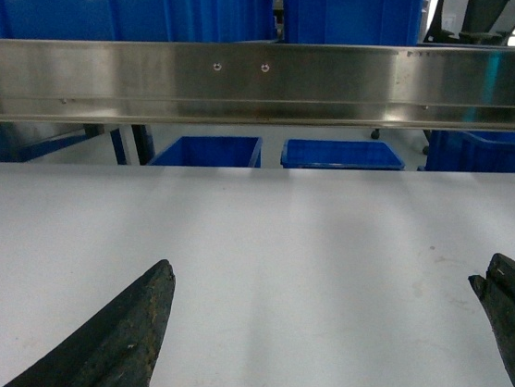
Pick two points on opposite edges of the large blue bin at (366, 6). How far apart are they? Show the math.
Real size ≈ 32.1 cm
Endpoints: (284, 6), (421, 6)
Apparent size = 421 - 284 = 137 px
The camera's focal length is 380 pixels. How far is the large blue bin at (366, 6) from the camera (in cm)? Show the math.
Depth = focal length × real size / apparent size = 380 × 32.1 / 137 = 89.0 cm
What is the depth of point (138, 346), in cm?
8.0
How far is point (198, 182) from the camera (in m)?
0.513
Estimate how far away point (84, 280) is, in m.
0.357
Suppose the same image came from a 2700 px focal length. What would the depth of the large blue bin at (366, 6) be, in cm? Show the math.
Depth = focal length × real size / apparent size = 2700 × 32.1 / 137 = 632.6 cm
